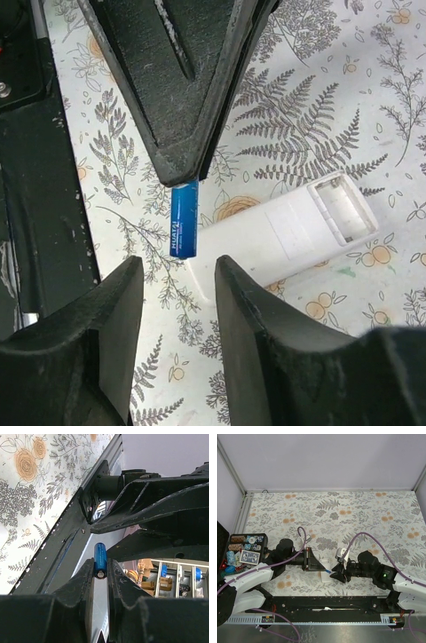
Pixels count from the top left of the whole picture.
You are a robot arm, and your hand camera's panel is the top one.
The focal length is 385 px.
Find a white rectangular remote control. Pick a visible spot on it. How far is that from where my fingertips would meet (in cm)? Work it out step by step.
Where the fingertips would meet: pixel (178, 264), depth ≈ 14.9 cm
White rectangular remote control: pixel (283, 232), depth ≈ 26.0 cm
Forward = object depth - fingertip depth = 26.0 - 14.9 = 11.1 cm
Right of the fingertips ≈ 7.1 cm
Down from the fingertips ≈ -0.8 cm
Total distance = √(forward² + right² + down²) = √(11.1² + 7.1² + (-0.8)²) = 13.2 cm
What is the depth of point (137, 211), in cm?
30.0
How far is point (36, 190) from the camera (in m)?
0.318
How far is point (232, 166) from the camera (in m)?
0.301
